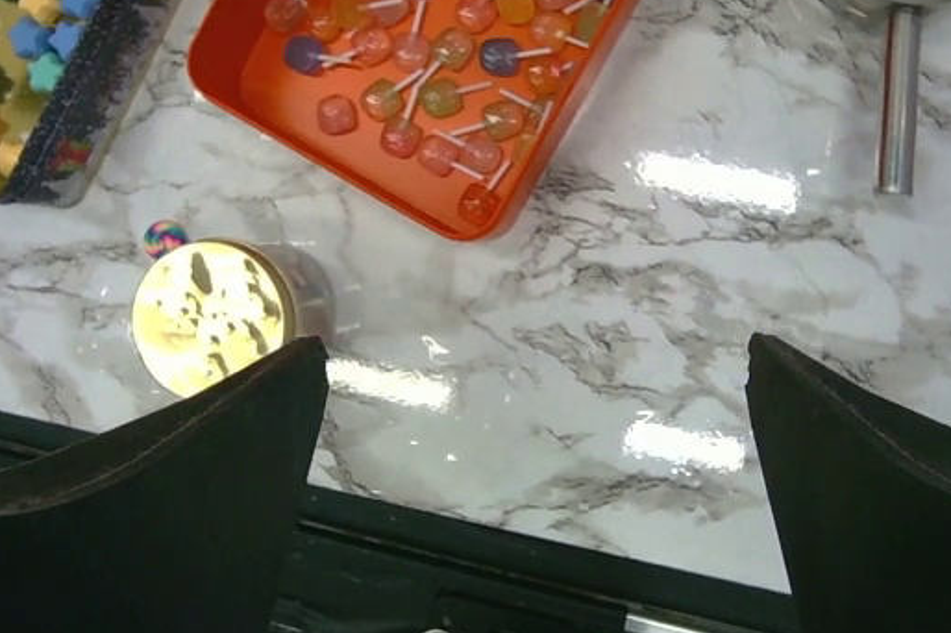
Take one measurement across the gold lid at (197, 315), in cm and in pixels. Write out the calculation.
Actual span ≈ 8.4 cm
Endpoints: (137, 347), (276, 273)
Span in the image = √((276 − 137)² + (347 − 273)²) = 157 px
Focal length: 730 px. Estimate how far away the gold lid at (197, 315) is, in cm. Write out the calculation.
Depth = focal length × actual span / span in the image = 730 × 8.4 / 157 = 39.1 cm
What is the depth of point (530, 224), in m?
0.419
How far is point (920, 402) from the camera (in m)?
0.408
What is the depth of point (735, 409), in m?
0.414
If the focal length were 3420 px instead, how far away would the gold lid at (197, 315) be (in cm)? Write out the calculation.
Depth = focal length × actual span / span in the image = 3420 × 8.4 / 157 = 183.0 cm
